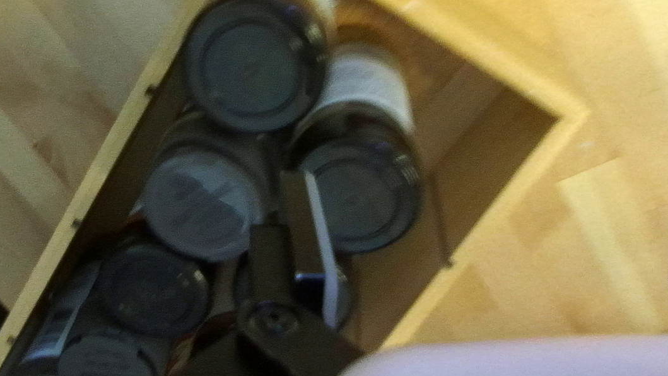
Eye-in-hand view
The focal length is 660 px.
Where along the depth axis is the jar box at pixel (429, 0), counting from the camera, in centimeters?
24.0 cm
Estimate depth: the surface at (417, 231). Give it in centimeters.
31.2 cm
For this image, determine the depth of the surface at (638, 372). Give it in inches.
3.3 in
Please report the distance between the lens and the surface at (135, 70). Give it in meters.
0.318 m
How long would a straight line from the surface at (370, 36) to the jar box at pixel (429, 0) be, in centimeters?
5.6 cm
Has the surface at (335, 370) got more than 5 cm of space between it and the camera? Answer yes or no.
yes
